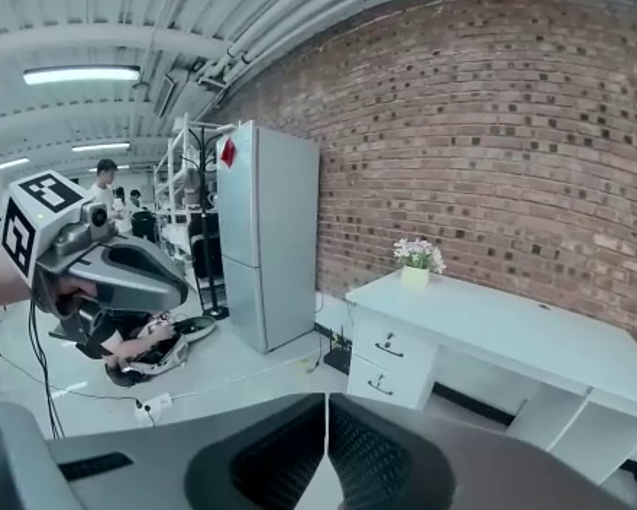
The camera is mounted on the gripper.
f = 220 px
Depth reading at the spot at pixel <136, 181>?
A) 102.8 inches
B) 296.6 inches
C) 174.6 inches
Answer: C
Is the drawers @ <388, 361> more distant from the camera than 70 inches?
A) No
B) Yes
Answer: A
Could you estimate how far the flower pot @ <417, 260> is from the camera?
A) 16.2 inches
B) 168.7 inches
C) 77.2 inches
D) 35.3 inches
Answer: D
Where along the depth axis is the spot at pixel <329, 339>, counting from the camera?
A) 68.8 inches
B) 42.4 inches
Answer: A
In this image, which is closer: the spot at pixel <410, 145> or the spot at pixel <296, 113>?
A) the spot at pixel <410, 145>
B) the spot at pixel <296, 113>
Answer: A
